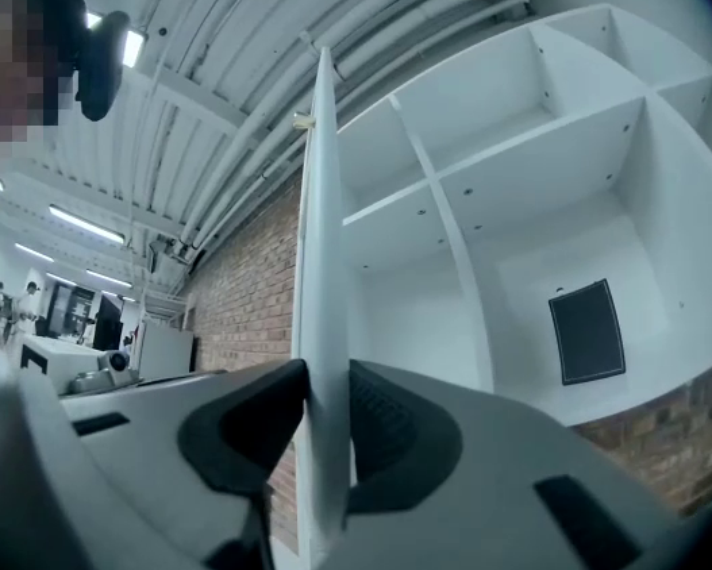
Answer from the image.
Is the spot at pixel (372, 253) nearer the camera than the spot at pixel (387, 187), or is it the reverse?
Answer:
the spot at pixel (372, 253)
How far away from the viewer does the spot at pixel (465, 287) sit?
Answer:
around 21.0 centimetres
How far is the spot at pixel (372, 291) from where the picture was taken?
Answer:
around 56.4 centimetres
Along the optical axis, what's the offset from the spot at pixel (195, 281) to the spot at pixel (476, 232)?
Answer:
around -204.7 centimetres
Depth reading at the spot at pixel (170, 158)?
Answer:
around 119.5 centimetres
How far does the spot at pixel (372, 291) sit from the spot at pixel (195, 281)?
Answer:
around 305.2 centimetres
